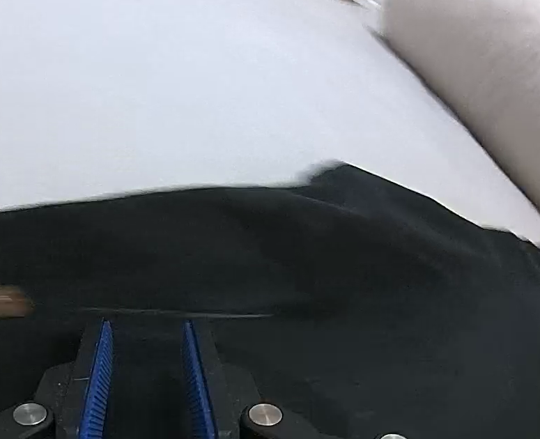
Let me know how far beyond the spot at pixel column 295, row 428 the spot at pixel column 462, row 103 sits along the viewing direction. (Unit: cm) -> Estimated 67.6 cm.
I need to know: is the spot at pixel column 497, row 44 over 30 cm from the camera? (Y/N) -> Y
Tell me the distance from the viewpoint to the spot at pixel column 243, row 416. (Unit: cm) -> It's about 7.8 cm away.
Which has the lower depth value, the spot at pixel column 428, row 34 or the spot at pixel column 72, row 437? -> The nearer one is the spot at pixel column 72, row 437.
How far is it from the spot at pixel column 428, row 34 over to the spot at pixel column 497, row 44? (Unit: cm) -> 15.1 cm
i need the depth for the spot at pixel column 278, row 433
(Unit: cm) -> Around 7.4 cm.
